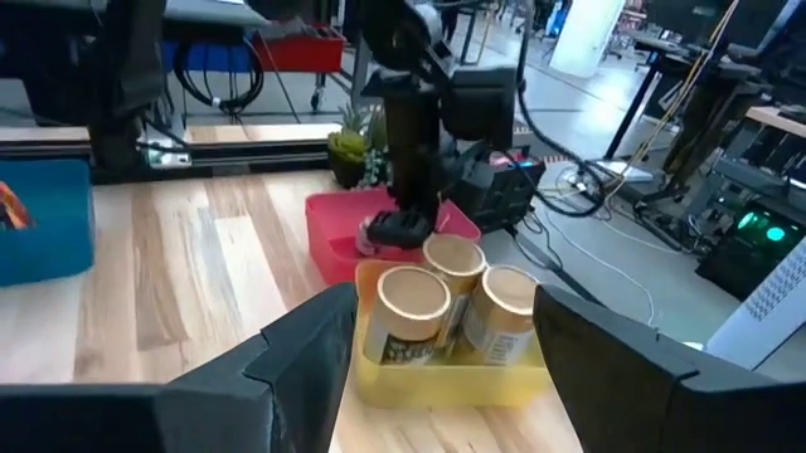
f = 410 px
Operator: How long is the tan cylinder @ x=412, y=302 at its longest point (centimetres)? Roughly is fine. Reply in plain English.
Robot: The longest visible dimension of the tan cylinder @ x=412, y=302 is 8 centimetres.
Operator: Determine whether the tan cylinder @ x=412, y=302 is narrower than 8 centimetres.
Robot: Yes.
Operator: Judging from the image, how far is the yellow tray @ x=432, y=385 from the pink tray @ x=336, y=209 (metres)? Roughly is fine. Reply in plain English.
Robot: Straight-line distance, the yellow tray @ x=432, y=385 to the pink tray @ x=336, y=209: 0.25 metres.
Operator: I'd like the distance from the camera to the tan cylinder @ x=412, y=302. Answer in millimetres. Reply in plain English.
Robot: From the lens, the tan cylinder @ x=412, y=302 is about 320 millimetres away.
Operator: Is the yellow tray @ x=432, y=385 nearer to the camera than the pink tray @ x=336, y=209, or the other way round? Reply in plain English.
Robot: Out of the pink tray @ x=336, y=209 and the yellow tray @ x=432, y=385, closest to the camera is the yellow tray.
